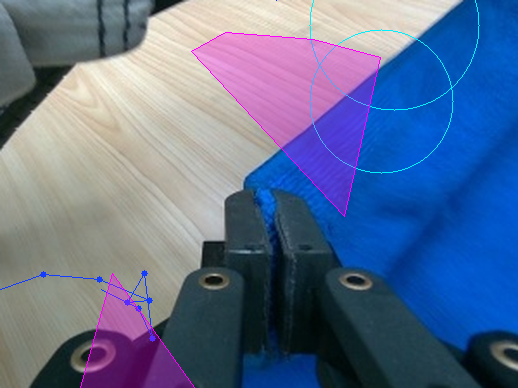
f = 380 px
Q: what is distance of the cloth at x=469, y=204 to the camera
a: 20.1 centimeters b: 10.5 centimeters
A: a: 20.1 centimeters
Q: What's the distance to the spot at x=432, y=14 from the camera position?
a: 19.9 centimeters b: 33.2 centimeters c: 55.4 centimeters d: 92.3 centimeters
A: b: 33.2 centimeters
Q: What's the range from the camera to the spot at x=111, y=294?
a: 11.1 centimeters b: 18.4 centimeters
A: b: 18.4 centimeters
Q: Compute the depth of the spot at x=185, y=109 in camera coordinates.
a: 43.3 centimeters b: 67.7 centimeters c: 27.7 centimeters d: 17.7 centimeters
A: c: 27.7 centimeters
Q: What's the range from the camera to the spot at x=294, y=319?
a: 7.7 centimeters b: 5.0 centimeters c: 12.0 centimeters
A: a: 7.7 centimeters
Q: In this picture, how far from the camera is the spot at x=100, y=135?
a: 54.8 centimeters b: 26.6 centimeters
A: b: 26.6 centimeters
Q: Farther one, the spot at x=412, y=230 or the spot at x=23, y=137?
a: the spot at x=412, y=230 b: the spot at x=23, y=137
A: b: the spot at x=23, y=137
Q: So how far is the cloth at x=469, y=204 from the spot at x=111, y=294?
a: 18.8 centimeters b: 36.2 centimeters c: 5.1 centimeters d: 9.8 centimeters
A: a: 18.8 centimeters
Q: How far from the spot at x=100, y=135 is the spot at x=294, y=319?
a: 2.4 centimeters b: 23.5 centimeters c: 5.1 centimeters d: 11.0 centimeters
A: b: 23.5 centimeters
